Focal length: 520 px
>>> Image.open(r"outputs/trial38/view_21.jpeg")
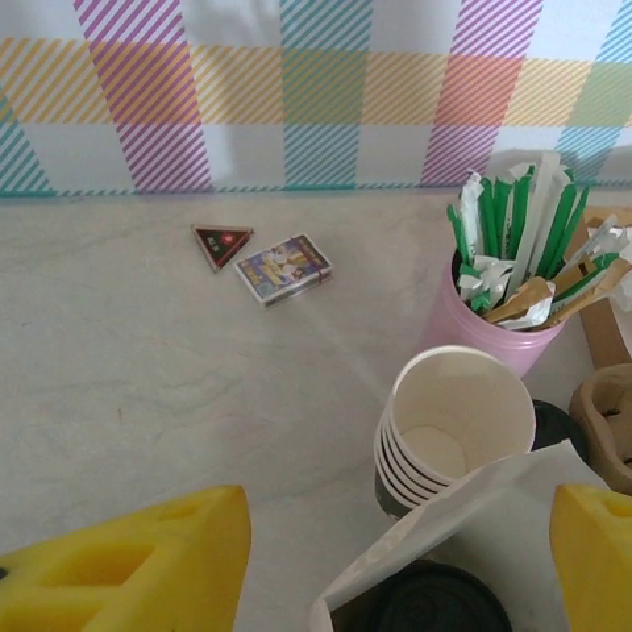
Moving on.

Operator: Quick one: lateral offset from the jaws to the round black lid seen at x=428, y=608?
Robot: Right 1.7 cm.
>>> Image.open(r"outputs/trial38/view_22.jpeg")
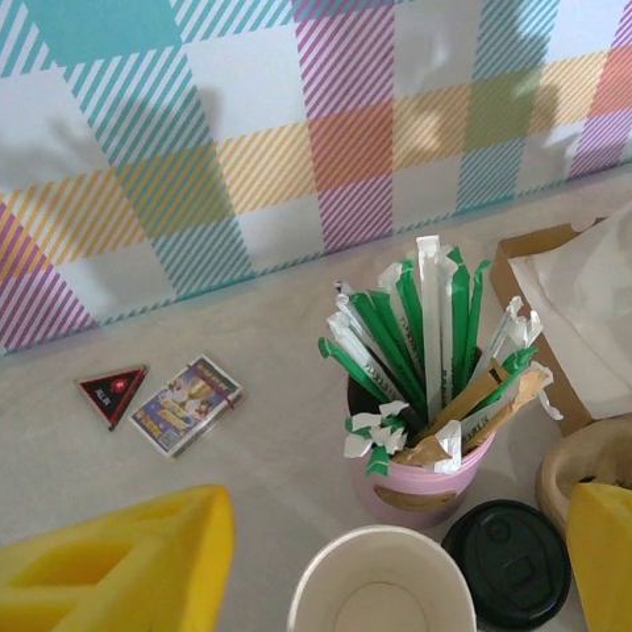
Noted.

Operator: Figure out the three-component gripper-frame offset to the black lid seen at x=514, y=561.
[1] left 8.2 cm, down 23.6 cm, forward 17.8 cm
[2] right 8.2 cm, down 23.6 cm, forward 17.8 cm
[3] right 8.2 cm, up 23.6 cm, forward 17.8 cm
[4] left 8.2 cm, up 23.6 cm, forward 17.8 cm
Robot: 2
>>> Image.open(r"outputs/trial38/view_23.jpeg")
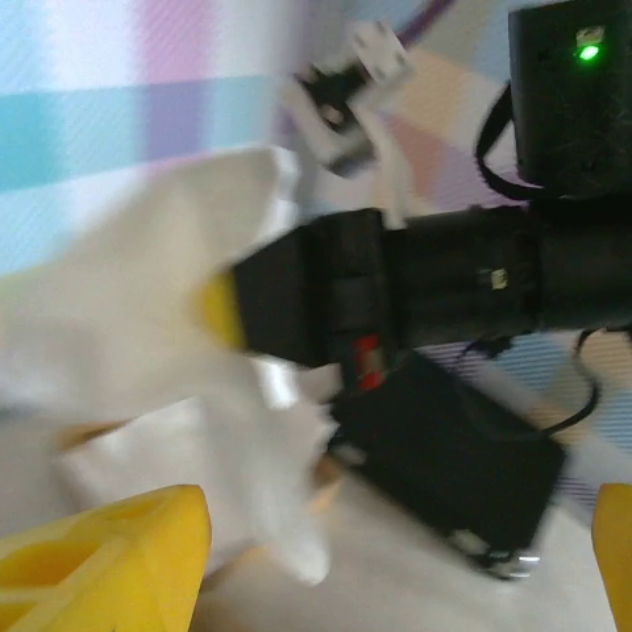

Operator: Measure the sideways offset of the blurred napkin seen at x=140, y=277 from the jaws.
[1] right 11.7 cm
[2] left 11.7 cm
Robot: 2
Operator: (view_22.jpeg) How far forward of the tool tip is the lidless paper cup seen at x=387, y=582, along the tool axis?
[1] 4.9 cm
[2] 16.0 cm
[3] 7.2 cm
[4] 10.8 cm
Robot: 2
